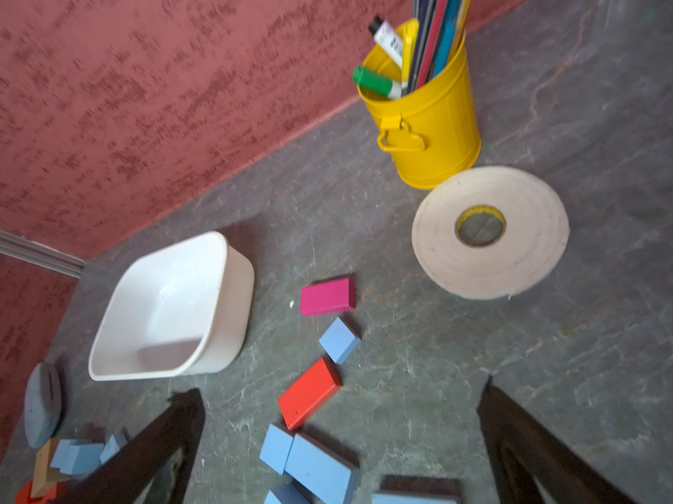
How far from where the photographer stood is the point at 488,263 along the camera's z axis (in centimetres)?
23.9

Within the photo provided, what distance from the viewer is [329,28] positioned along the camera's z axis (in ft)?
1.235

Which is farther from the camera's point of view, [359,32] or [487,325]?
[359,32]

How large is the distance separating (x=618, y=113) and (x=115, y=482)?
1.249 feet

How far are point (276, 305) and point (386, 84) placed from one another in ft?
0.836

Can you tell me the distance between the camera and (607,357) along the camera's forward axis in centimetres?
18.9

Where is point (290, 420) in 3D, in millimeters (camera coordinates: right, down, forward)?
(-43, 146, 266)

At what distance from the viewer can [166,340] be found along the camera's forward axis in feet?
1.401

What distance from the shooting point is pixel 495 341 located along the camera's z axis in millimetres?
224

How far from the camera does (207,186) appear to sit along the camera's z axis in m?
0.583

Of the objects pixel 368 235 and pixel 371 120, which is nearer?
pixel 368 235

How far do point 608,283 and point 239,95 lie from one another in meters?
0.488

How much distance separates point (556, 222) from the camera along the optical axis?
8.87 inches

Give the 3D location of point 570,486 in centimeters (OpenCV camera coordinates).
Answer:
(5.0, 4.7, 6.1)

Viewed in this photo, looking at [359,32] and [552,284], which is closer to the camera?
[552,284]

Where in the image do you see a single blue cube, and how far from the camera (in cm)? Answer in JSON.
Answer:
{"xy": [340, 340], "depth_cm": 27.4}

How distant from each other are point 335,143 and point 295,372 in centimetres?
30.0

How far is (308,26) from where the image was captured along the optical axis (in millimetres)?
373
